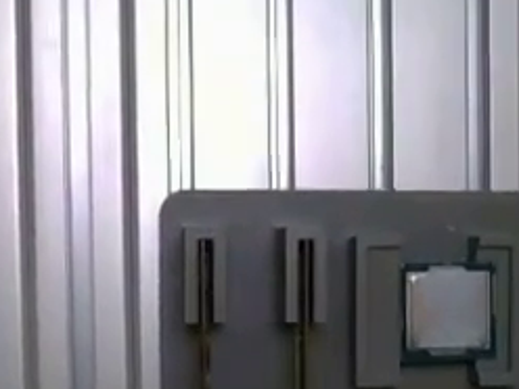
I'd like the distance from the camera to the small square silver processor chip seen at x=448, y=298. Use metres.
About 0.31 metres
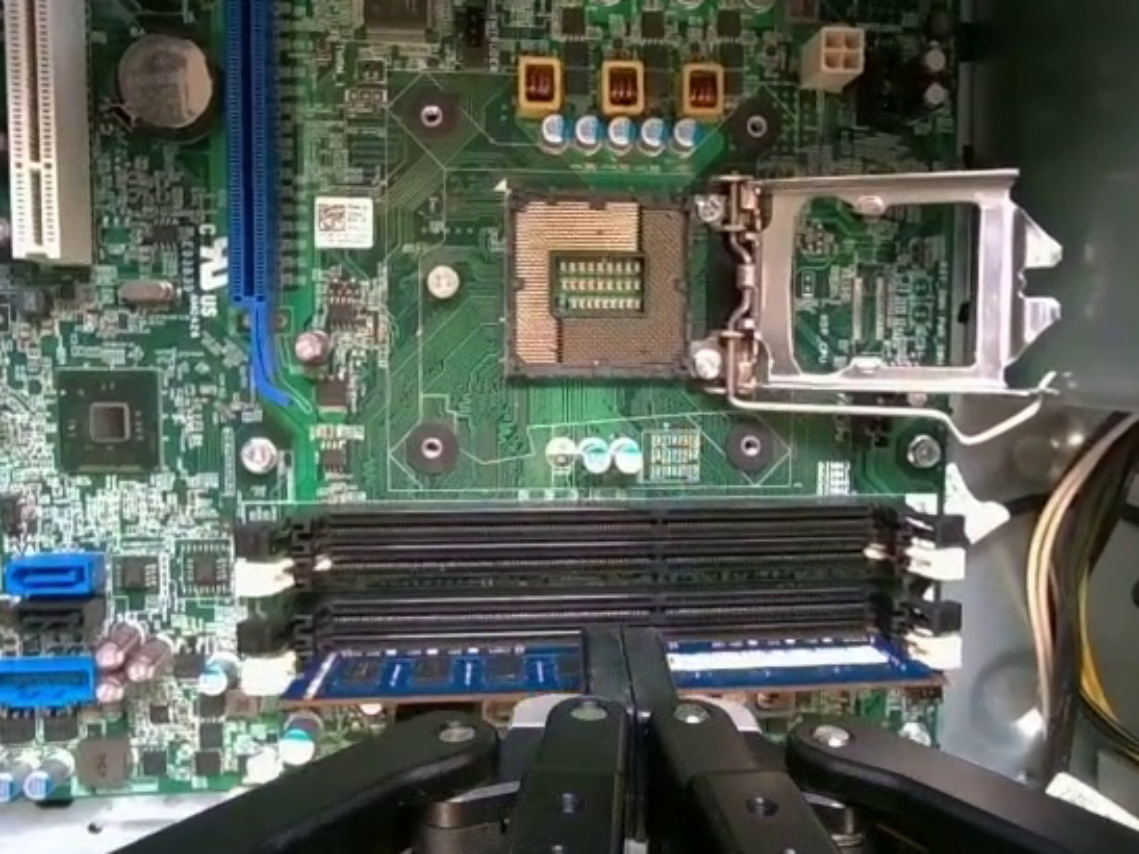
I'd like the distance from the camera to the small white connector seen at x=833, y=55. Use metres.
About 0.18 metres
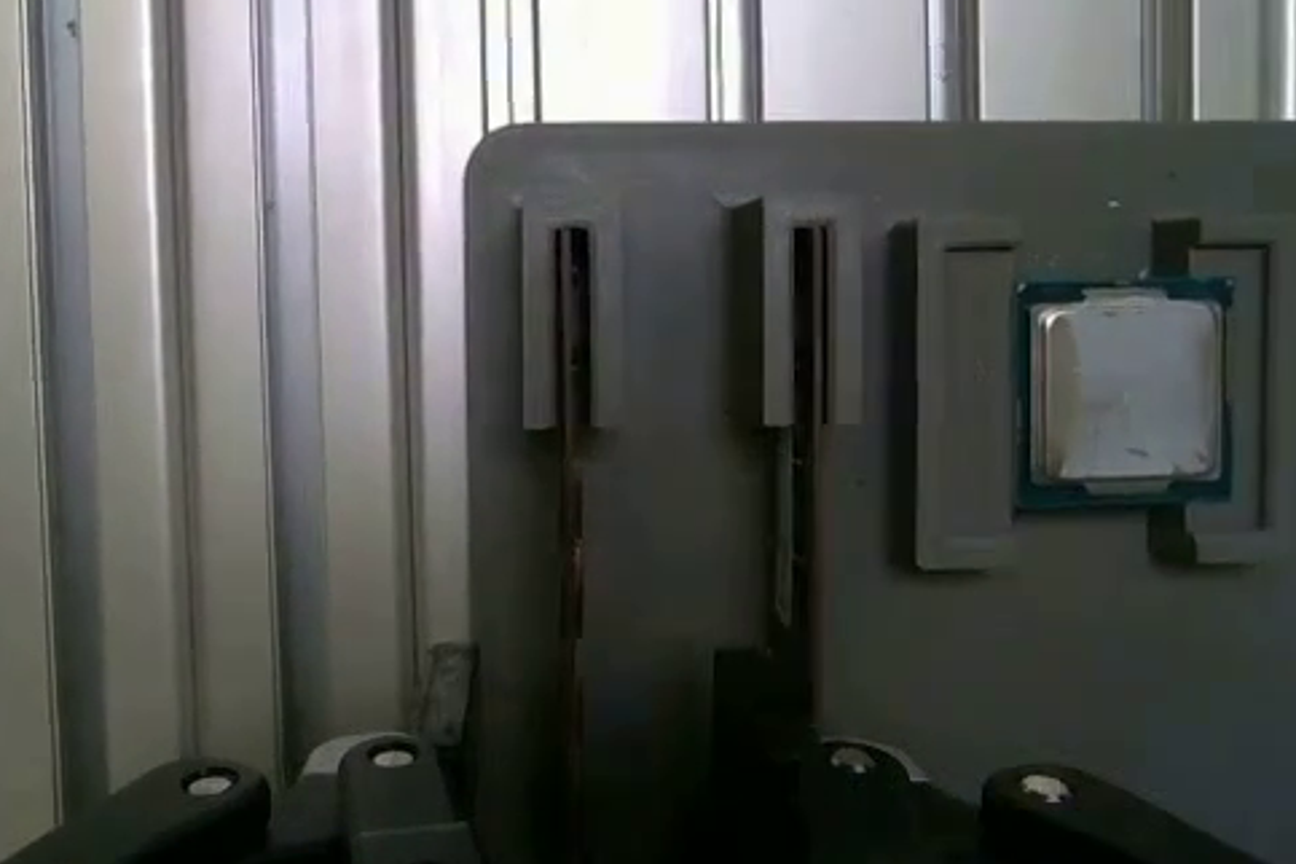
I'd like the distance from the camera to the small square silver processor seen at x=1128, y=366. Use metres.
About 0.17 metres
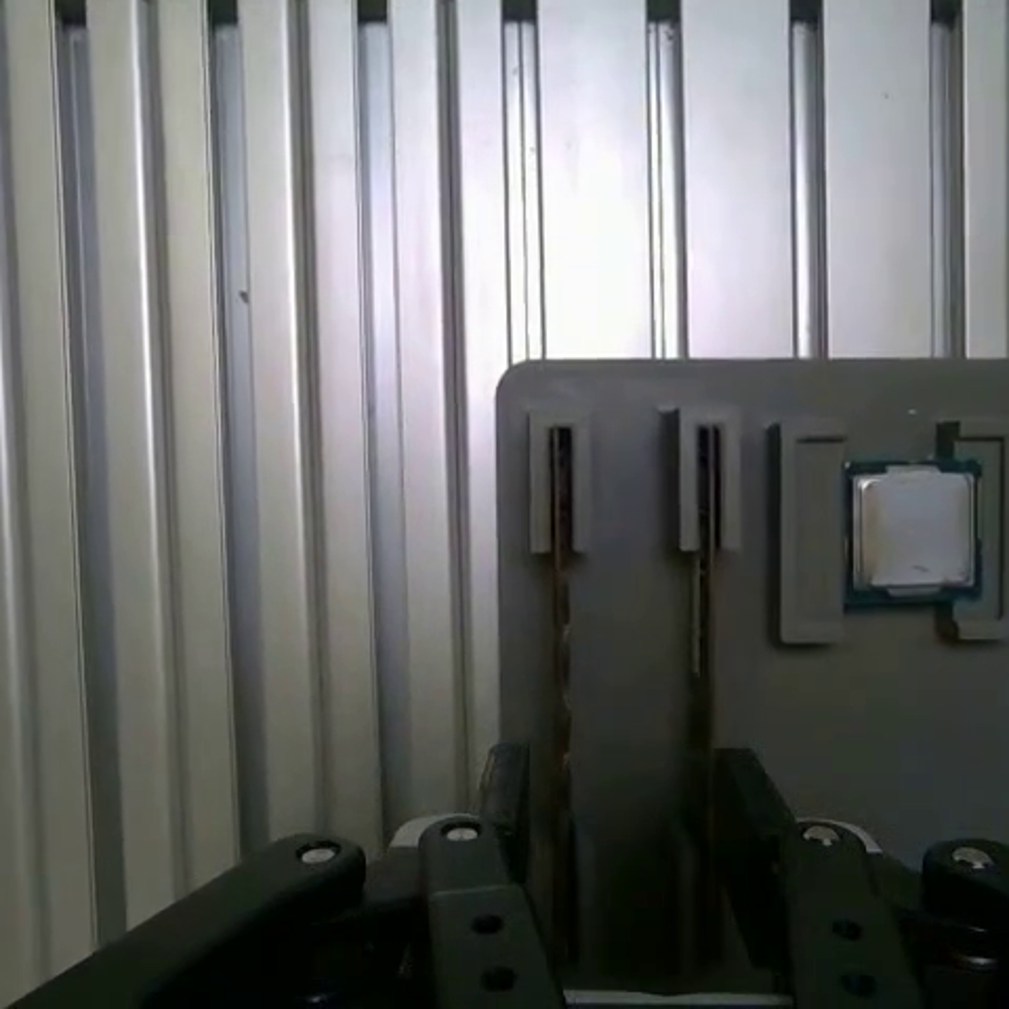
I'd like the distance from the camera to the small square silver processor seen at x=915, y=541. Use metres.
About 0.21 metres
